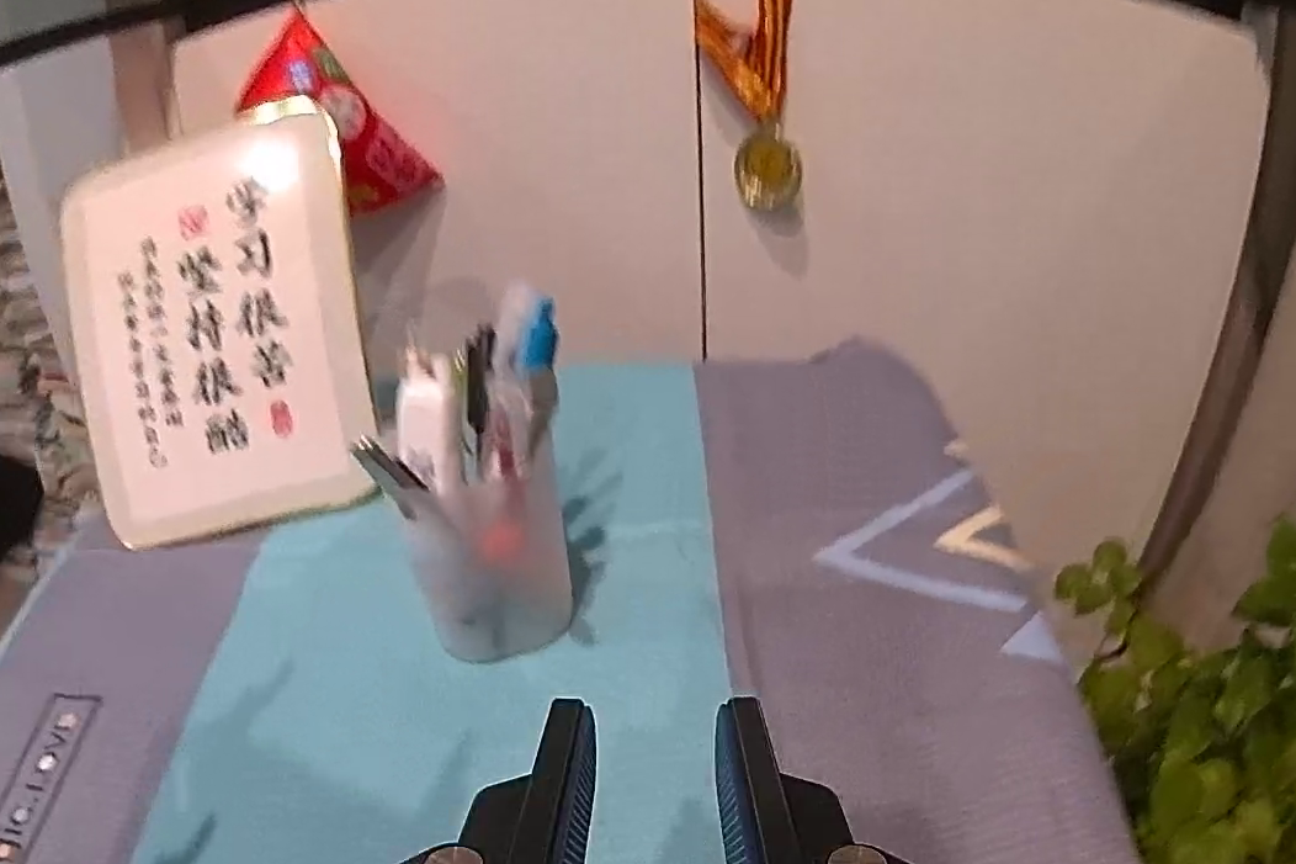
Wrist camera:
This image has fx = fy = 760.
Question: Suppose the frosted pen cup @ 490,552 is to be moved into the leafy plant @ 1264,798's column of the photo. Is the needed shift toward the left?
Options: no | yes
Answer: no

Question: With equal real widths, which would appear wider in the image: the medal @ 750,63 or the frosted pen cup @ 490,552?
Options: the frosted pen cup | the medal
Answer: the frosted pen cup

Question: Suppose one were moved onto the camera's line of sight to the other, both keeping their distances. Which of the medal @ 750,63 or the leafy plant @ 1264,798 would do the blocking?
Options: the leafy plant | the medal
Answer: the leafy plant

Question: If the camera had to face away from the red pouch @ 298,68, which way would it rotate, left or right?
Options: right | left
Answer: right

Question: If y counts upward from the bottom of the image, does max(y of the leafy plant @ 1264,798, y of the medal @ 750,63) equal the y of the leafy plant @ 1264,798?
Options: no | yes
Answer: no

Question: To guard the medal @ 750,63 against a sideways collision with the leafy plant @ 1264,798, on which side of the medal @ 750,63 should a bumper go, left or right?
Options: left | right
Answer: right

